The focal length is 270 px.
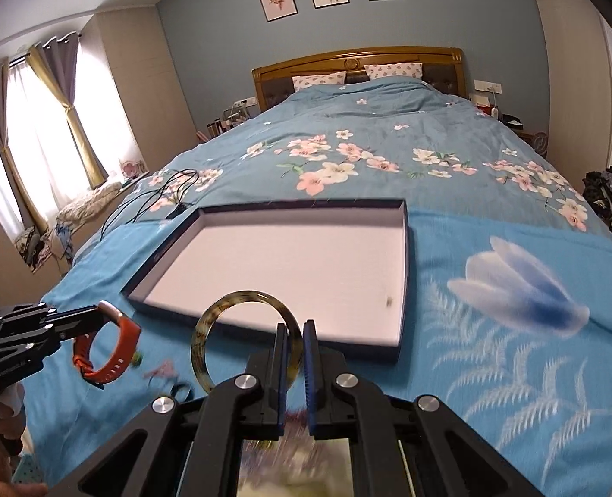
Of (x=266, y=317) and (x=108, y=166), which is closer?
(x=266, y=317)

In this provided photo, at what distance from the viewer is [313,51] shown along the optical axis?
179.8 cm

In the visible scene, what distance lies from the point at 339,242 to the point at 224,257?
0.139m

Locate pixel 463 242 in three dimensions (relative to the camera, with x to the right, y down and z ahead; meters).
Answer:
(0.170, -0.008, 0.249)

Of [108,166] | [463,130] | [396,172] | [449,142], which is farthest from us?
[108,166]

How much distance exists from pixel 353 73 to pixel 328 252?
6.676ft

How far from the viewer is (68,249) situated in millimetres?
1441

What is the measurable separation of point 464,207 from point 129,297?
1.786 ft

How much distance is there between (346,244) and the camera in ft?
0.943

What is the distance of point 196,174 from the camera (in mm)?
1001

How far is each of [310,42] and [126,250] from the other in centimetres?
224.8

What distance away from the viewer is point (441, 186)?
0.504m

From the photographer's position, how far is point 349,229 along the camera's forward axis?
0.307 meters

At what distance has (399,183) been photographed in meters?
0.526

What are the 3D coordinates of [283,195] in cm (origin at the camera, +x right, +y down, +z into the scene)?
(-4.7, -11.0, 54.5)

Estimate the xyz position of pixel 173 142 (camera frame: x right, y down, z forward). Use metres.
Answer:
(-1.380, -1.151, 2.389)

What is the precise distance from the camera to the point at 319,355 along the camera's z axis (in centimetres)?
8.8

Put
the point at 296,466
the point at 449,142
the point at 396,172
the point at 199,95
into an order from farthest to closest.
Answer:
the point at 199,95 > the point at 449,142 > the point at 396,172 > the point at 296,466

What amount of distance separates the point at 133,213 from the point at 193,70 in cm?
231.1

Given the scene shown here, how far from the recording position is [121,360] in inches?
5.23

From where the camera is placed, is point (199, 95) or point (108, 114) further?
point (199, 95)

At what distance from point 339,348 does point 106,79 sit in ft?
9.389

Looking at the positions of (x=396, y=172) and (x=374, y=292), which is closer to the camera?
(x=374, y=292)
